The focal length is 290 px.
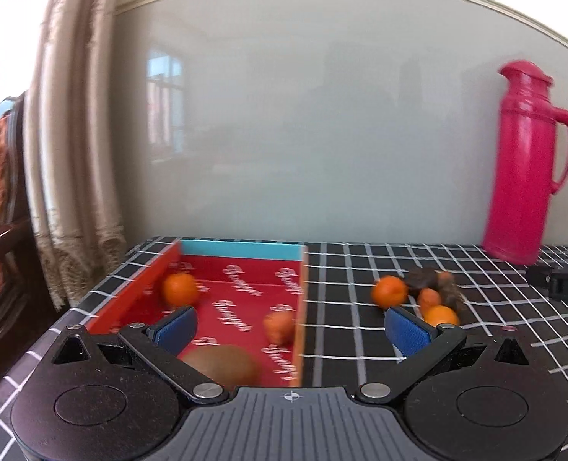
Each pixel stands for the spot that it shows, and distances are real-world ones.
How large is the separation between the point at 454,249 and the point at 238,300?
398 mm

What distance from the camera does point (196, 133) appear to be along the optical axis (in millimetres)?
511

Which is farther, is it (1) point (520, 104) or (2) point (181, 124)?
(2) point (181, 124)

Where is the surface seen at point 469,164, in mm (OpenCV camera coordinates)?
(360, -133, 463)

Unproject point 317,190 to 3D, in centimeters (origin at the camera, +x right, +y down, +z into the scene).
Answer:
(6.1, -7.4, 51.8)

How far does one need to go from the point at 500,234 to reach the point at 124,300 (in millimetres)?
583

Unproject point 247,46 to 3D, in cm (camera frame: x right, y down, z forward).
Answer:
(-7.0, -34.1, 44.9)

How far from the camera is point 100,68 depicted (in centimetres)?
40.5

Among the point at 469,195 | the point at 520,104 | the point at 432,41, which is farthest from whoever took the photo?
the point at 469,195

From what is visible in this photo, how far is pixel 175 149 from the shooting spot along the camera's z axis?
1.721 ft

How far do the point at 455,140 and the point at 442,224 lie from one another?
170mm

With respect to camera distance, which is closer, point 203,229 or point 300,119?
point 300,119

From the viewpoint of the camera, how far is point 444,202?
1.616ft

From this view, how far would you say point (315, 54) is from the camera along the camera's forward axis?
0.442m

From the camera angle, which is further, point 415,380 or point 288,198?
point 288,198

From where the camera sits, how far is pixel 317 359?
0.239m

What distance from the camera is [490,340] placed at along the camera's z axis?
72mm

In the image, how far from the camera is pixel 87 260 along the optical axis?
0.486 meters

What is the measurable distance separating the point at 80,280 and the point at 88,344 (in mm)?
530

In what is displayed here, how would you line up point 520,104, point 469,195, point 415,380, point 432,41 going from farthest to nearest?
point 469,195 > point 432,41 > point 520,104 > point 415,380

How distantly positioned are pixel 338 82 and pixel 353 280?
1.115ft

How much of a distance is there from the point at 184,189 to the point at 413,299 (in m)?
0.457

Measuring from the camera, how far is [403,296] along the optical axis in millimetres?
298
